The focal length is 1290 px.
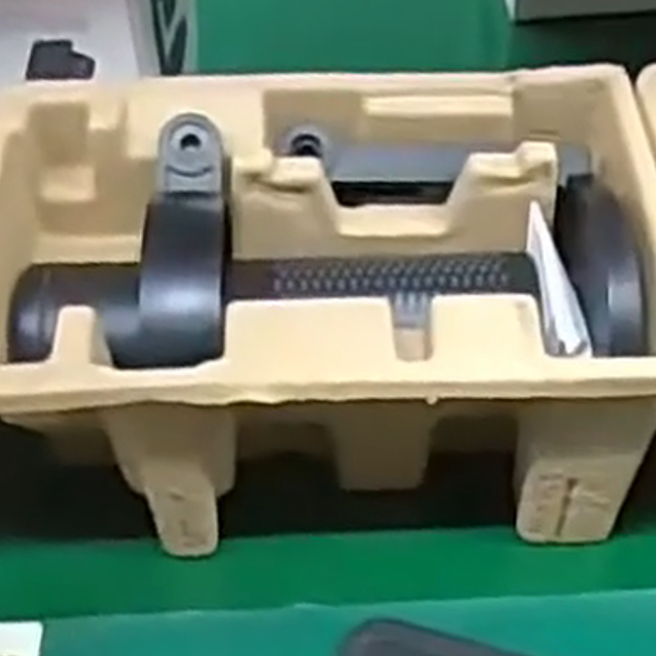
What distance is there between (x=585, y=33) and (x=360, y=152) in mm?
276

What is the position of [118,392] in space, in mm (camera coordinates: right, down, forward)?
(-59, 18, 365)

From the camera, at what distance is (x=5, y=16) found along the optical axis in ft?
1.640

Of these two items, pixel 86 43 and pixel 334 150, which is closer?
pixel 334 150

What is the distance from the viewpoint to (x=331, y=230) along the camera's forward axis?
450mm

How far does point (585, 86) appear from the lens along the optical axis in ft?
1.533

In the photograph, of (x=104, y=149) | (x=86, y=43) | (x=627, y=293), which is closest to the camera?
(x=627, y=293)

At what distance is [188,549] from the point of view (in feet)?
1.470

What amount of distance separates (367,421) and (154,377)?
10.3cm

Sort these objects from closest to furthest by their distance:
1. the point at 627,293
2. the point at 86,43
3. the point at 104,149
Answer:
1. the point at 627,293
2. the point at 104,149
3. the point at 86,43

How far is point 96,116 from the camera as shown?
0.447m

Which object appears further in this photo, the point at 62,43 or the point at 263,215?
the point at 62,43

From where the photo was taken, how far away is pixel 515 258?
44.1cm

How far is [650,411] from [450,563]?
11.4 cm

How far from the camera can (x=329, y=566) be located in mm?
491

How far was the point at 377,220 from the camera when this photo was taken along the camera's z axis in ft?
1.491

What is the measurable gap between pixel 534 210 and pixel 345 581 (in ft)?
0.517

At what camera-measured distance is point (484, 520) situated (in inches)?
18.16

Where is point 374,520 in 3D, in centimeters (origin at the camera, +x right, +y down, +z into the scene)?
(1.7, 6.9, 46.5)

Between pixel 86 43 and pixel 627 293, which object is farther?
pixel 86 43

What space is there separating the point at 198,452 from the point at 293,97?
0.449 feet

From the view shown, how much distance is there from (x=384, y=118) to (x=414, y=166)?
2.0 centimetres

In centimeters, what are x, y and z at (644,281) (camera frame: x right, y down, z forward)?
(10.0, -1.4, 40.6)
